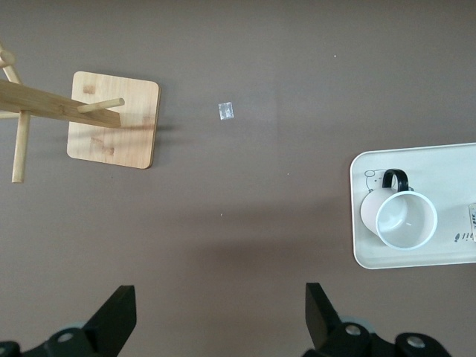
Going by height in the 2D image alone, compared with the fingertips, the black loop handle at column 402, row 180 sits higher.
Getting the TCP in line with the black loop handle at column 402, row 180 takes 10.6 in right and 1.5 in up.
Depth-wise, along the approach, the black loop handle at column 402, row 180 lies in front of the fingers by 11.8 in.
